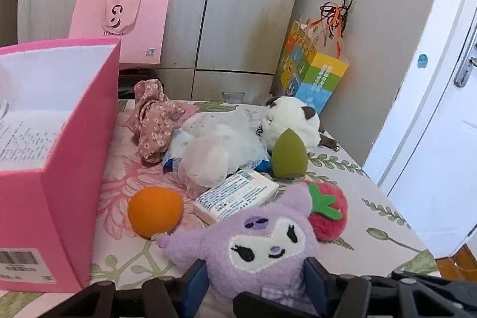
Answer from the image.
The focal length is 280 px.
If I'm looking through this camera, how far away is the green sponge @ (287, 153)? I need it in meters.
The green sponge @ (287, 153) appears at a camera distance of 0.298m.
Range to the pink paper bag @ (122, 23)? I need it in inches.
Along the camera's viewing axis, the pink paper bag @ (122, 23) is 26.3in out.
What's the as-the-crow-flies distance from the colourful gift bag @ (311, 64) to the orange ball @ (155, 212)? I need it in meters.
Between the colourful gift bag @ (311, 64) and the orange ball @ (155, 212), the distance is 0.638m.
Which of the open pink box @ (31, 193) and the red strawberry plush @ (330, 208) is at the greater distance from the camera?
Between the open pink box @ (31, 193) and the red strawberry plush @ (330, 208), the object deeper in the scene is the red strawberry plush.
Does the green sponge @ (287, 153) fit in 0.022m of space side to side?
no
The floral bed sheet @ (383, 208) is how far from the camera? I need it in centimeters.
The estimated depth of the floral bed sheet @ (383, 208) from the camera is 32.9cm.
